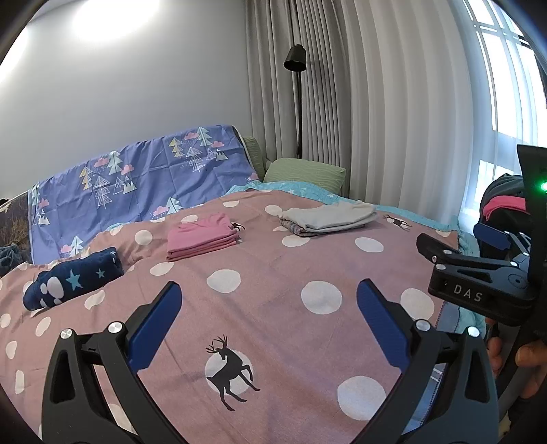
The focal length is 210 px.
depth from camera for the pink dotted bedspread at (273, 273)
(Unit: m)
Somewhere near 0.43 meters.
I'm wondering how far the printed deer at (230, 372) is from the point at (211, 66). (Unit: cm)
About 179 centimeters apart.
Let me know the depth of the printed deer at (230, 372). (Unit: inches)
Roughly 10 inches.
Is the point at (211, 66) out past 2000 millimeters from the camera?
nope
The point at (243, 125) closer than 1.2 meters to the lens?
nope
